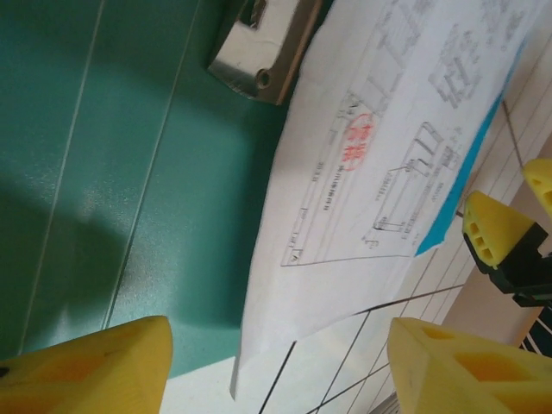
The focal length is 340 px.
Q1. If the folder and the metal clip were packed into a tray keeping their left-to-right order from the photo, which end would the metal clip go in, right or left?
A1. right

Q2. In the camera image, is it false that the metal clip isn't on the folder's right?
A2. yes

